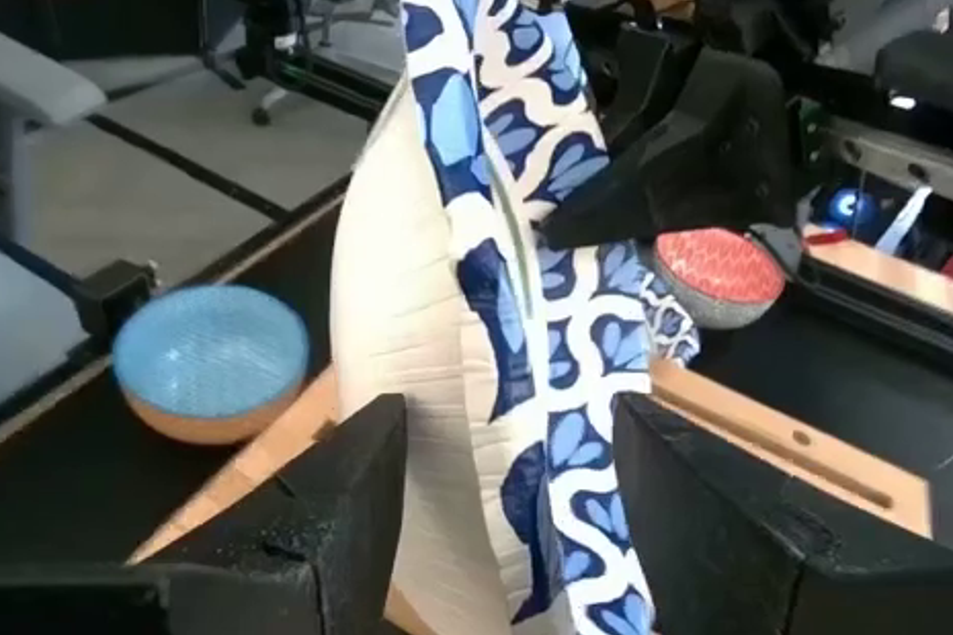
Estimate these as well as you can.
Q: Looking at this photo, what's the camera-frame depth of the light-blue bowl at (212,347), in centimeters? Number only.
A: 46
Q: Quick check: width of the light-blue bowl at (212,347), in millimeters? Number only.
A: 115
